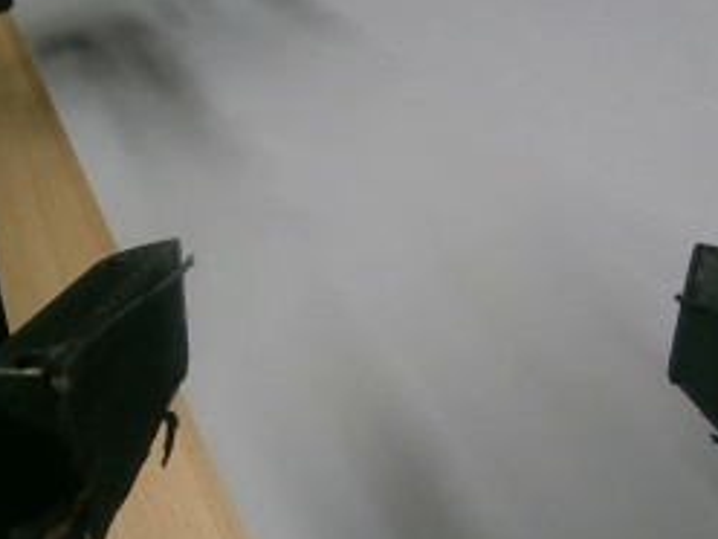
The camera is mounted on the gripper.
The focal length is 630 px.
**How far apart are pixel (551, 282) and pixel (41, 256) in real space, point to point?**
21.4 cm.

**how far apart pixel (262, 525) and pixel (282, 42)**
23.6 cm.

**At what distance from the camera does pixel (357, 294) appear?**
21.6 cm.

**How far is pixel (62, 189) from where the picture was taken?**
30.2 cm.

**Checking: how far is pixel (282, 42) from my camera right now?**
31.9 cm.

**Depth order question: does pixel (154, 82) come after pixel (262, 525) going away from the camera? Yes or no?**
Yes.

